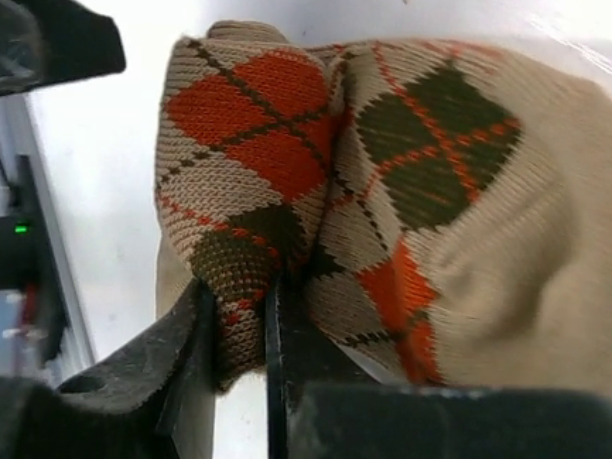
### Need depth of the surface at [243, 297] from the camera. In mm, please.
Approximately 120 mm

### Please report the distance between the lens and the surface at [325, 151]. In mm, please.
Approximately 131 mm

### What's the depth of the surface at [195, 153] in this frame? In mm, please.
Approximately 124 mm

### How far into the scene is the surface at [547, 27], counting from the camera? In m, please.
Approximately 0.106 m

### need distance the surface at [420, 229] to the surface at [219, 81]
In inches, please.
Approximately 2.2 in

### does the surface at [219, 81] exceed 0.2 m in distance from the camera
No

